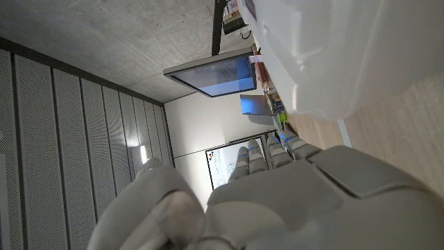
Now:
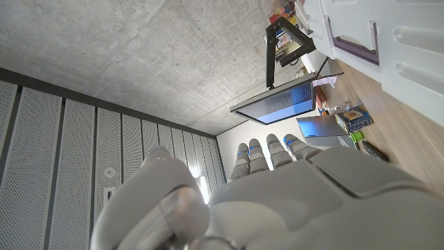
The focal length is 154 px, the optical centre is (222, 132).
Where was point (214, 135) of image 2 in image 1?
[161, 102]
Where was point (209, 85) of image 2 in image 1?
[153, 40]
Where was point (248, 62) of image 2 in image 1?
[199, 23]
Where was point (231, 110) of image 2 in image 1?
[164, 73]
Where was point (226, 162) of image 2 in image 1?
[173, 133]
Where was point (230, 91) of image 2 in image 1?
[179, 54]
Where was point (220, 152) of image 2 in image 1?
[167, 121]
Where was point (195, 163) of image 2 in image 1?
[135, 131]
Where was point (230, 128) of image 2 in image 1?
[180, 97]
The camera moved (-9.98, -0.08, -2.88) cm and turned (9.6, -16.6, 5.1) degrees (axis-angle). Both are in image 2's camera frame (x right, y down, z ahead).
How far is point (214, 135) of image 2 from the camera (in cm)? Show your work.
In image 1: (161, 102)
Lens distortion: small
Without the rotation = (161, 102) rotated by (-9.6, 16.6, -5.1) degrees = (208, 133)
Disparity in x = 208 - 214 = -6 px, too small to triangulate
Estimated depth ≈ 274.5 cm
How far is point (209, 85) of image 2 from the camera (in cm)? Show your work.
In image 1: (153, 40)
Lens distortion: small, but non-square pixels can throw off triangulation
Estimated depth ≈ 154.4 cm
